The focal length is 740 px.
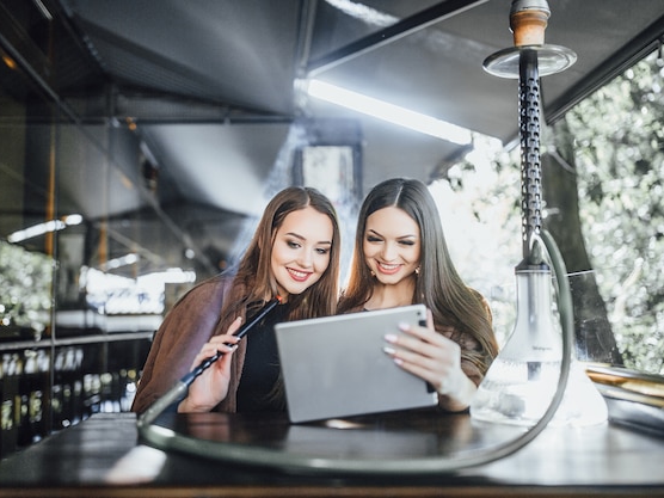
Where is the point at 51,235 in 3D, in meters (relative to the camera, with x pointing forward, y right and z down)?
(3.84, -1.46, -0.07)

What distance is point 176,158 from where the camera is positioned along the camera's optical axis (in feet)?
12.0

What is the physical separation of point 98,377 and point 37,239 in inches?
47.0

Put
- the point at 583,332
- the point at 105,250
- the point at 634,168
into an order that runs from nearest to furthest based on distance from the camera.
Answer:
1. the point at 583,332
2. the point at 634,168
3. the point at 105,250

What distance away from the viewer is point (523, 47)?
4.72 ft

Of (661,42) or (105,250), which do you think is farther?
(105,250)

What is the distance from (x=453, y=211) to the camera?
1928 millimetres

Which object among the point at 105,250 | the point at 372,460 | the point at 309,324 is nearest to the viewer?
the point at 372,460

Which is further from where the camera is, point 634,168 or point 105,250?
point 105,250

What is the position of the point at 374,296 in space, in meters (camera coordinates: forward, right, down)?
(1.79, 0.10, 0.12)

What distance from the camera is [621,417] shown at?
1397 millimetres

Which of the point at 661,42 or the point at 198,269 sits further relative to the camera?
the point at 198,269

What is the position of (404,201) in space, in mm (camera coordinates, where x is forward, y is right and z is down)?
(1836, 178, -118)

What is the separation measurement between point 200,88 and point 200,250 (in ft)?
2.70

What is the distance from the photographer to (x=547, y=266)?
132 cm

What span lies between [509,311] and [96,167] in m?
3.33

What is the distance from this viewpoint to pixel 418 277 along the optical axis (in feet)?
5.88

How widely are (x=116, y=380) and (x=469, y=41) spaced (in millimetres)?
2982

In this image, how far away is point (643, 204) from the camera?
344cm

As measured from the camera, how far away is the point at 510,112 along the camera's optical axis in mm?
2386

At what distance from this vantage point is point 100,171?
4561 millimetres

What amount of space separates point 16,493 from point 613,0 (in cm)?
198

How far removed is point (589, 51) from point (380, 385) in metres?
1.48
